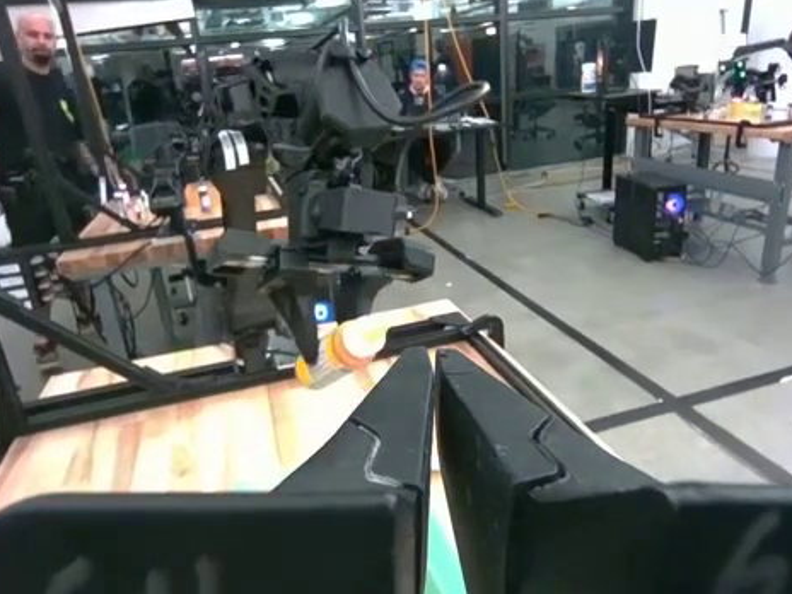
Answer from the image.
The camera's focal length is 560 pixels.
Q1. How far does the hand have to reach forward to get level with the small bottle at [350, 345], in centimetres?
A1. Roughly 29.5cm ahead of the tips.

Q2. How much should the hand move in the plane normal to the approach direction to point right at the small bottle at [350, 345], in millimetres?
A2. The gripper should go 40mm left and 143mm down.

